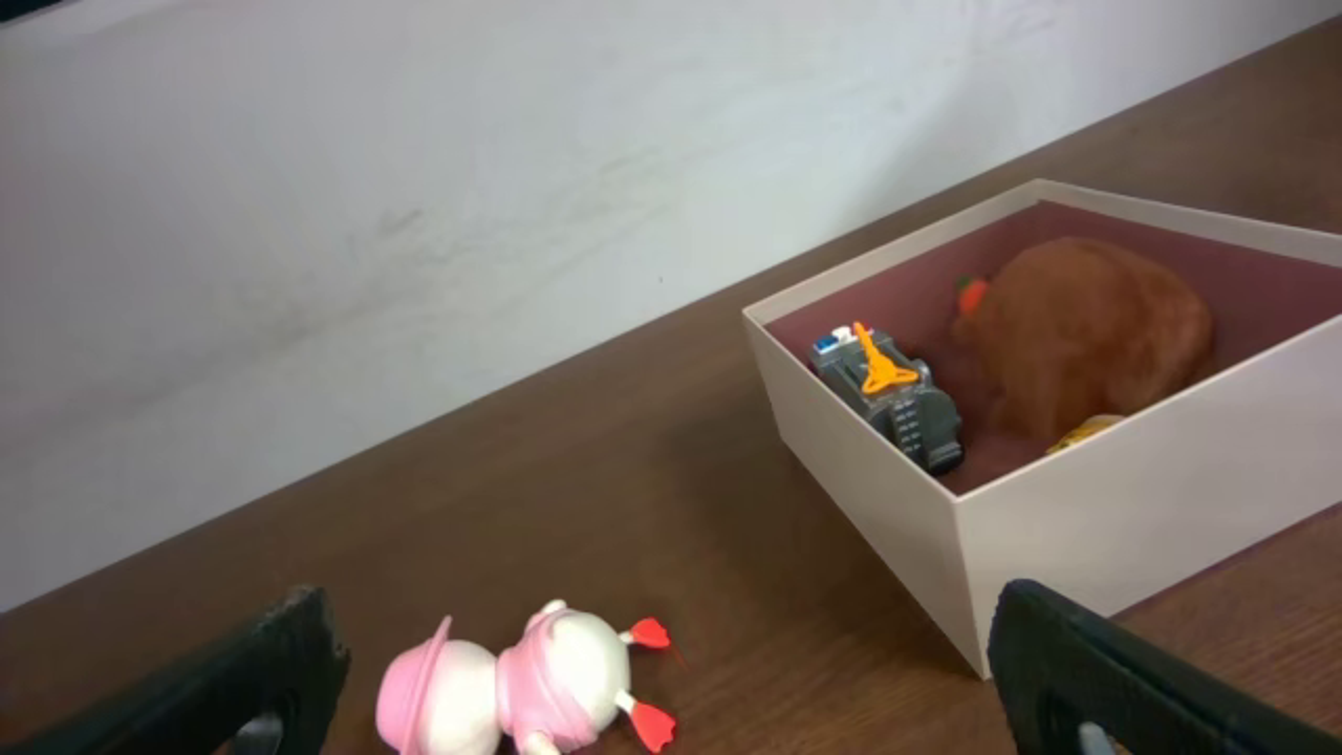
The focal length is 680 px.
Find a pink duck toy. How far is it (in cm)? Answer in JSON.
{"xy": [542, 695], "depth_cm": 26.9}
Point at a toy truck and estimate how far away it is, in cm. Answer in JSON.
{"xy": [892, 395], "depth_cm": 29.8}
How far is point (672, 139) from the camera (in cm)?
58.6
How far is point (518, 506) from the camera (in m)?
0.457
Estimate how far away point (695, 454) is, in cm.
44.0
